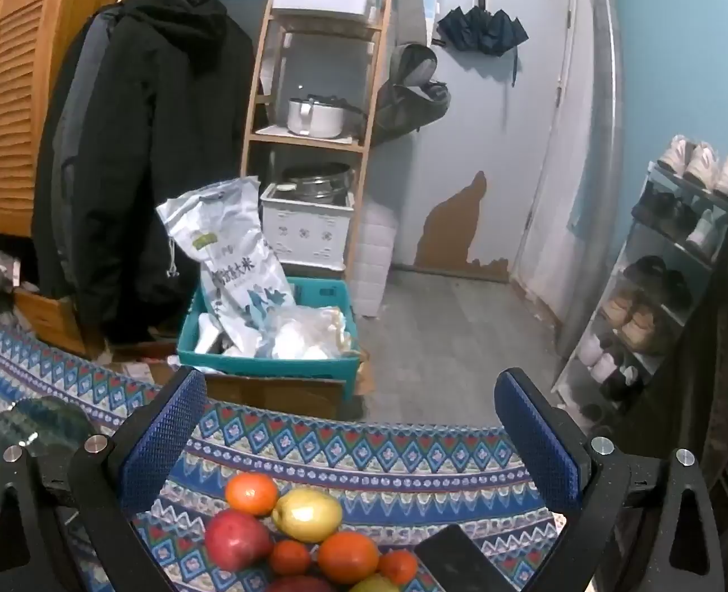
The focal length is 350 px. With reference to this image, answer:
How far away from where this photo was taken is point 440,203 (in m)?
1.638

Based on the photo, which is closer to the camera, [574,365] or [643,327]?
[643,327]

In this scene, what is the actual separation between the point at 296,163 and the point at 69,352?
0.987 m

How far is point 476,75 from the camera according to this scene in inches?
51.25

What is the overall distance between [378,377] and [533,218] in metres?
1.233

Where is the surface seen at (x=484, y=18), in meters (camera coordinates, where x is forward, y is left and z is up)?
(1.054, -0.528, 1.159)

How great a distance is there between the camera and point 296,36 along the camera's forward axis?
32.64 inches

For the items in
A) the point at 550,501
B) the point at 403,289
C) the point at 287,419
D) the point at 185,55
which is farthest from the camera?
the point at 403,289

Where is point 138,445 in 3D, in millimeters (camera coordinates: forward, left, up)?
(65, 53, -37)

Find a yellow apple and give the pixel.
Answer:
(306, 513)

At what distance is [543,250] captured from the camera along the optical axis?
5.369ft

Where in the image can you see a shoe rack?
(663,270)

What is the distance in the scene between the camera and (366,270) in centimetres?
127.4

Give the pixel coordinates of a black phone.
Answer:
(465, 573)

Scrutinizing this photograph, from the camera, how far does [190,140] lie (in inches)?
24.02

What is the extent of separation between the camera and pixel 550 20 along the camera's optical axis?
3.682 ft

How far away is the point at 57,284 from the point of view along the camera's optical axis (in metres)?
0.598

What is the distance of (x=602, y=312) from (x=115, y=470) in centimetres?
119.1

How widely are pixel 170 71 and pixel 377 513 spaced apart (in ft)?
2.851

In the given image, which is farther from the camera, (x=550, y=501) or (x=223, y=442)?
(x=223, y=442)

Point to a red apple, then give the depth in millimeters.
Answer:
(236, 539), 263 millimeters
